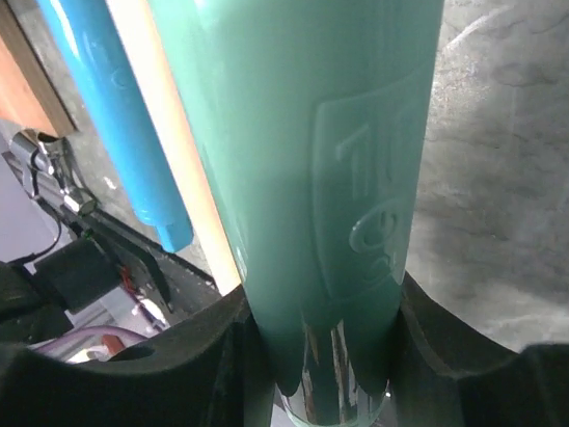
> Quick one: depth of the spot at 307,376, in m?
0.102 m.
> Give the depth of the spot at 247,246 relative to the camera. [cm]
7.7 cm.
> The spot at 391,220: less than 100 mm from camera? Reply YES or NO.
YES.
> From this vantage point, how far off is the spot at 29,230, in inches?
28.6 in.
